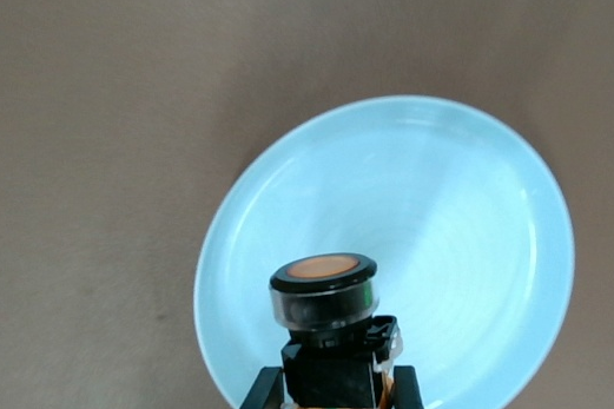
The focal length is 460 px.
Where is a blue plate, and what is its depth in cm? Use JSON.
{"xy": [418, 184], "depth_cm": 21.8}
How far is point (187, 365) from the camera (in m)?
0.220
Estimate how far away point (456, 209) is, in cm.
22.5
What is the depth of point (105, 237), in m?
0.195
